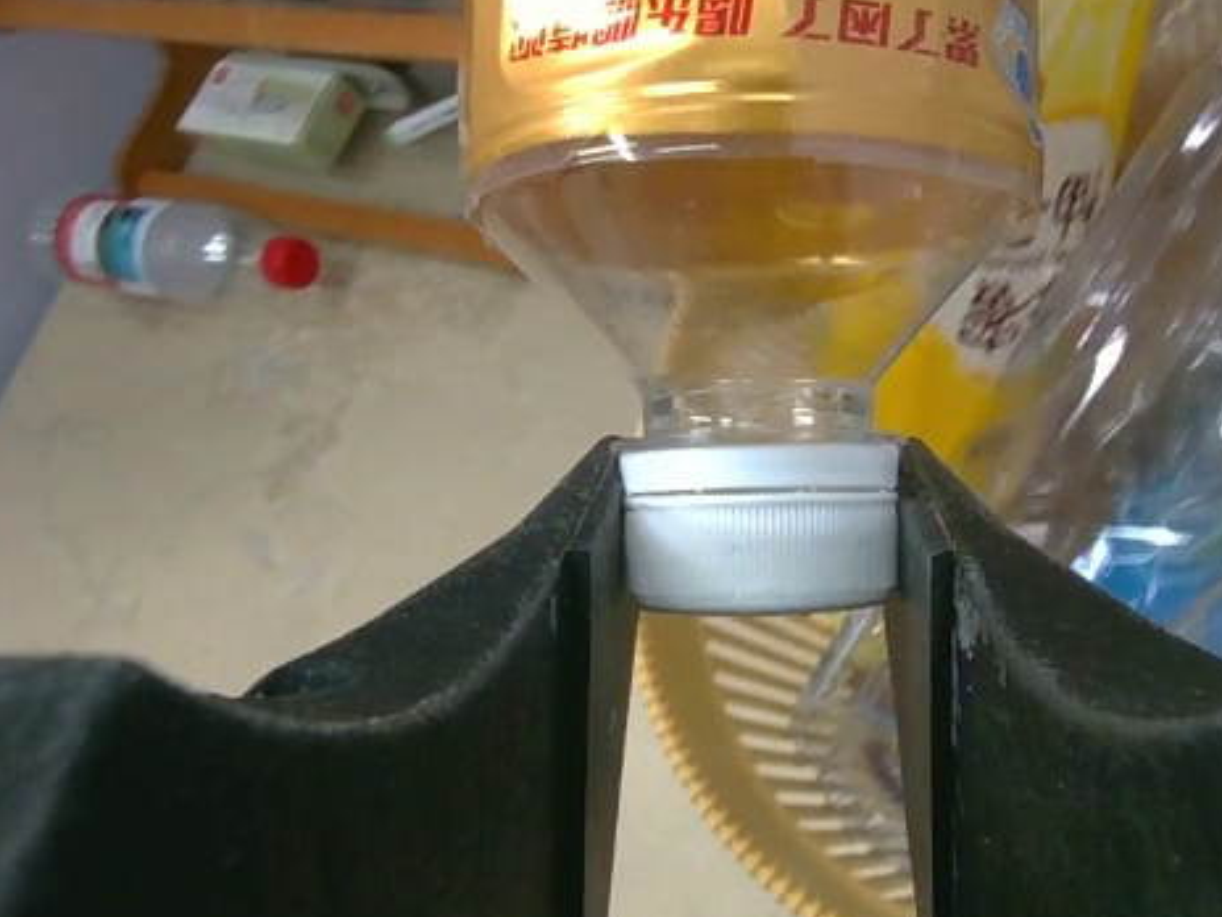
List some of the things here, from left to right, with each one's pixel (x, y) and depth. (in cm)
bottle with red cap: [188, 251], 69.3 cm
small white box: [293, 111], 69.3 cm
wooden shelf: [409, 198], 69.2 cm

